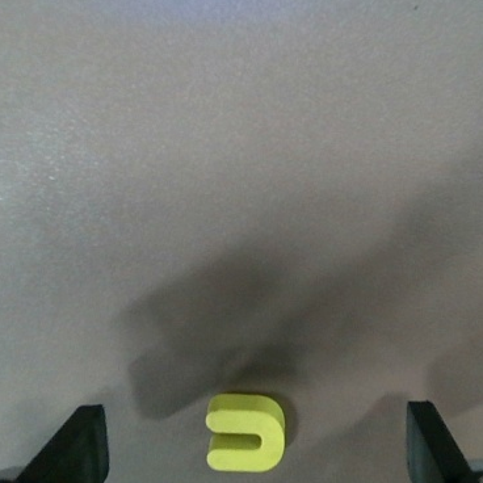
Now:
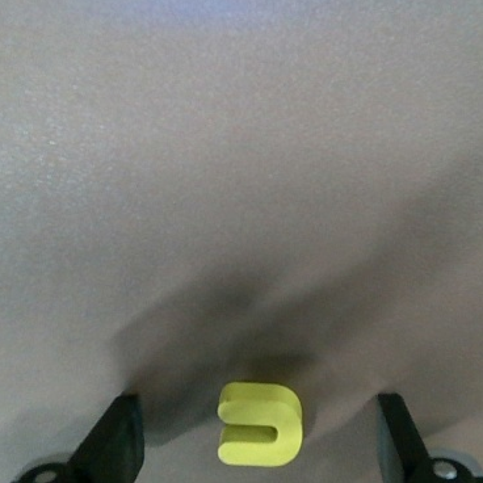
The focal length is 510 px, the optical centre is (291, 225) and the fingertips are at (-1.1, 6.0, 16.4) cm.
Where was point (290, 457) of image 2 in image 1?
[274, 462]
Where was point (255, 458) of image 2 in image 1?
[241, 464]
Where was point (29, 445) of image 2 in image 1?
[23, 439]
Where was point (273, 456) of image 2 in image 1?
[259, 461]
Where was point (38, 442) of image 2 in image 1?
[31, 437]
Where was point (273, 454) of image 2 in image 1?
[259, 460]
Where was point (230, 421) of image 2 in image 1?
[217, 430]
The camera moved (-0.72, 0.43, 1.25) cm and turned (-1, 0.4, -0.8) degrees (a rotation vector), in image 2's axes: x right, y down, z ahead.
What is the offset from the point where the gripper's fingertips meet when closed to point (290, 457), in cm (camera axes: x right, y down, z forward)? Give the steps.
Same point in image 1: (274, 462)
Lens distortion: small
With the camera's turn undone = (274, 462) rotated by (1, -0.4, 0.8) degrees = (267, 451)
Disparity in x = 267 − 290 = -23 px
Pixels from centre = 267 − 291 = -24 px
Depth = (focal length × move right − pixels from centre × move ahead) ÷ disparity = (510 × (-0.72) − (-24) × 1.25) ÷ (-23) = (-367.2 − (-30)) ÷ (-23) = -337.2 ÷ (-23) = 14.7 cm
Right of the camera = (x − centre x) × depth ÷ focal length = (290 − 291) × 14.7 ÷ 510 = 0.0 cm
Down from the camera = (y − centre y) × depth ÷ focal length = (457 − 225) × 14.7 ÷ 510 = 6.7 cm
Offset = (right, down, depth) − fingertips = (0.0, 6.7, 14.7) − (-1.1, 6.0, 16.4) = (1.1, 0.7, -1.7) cm
Is that point where the fingertips would close? yes
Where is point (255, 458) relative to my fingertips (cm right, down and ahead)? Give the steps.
Same point in image 1: (241, 464)
Lens distortion: small
With the camera's turn undone = (241, 464) rotated by (1, -0.4, 0.8) degrees = (235, 453)
Disparity in x = 235 − 255 = -20 px
Pixels from centre = 235 − 291 = -56 px
Depth = (focal length × move right − pixels from centre × move ahead) ÷ disparity = (510 × (-0.72) − (-56) × 1.25) ÷ (-20) = (-367.2 − (-70)) ÷ (-20) = -297.2 ÷ (-20) = 14.9 cm
Right of the camera = (x − centre x) × depth ÷ focal length = (255 − 291) × 14.9 ÷ 510 = -1.1 cm
Down from the camera = (y − centre y) × depth ÷ focal length = (458 − 225) × 14.9 ÷ 510 = 6.8 cm
Offset = (right, down, depth) − fingertips = (-1.1, 6.8, 14.9) − (-1.1, 6.0, 16.4) = (0.0, 0.8, -1.5) cm
Is that point where the fingertips would close? yes
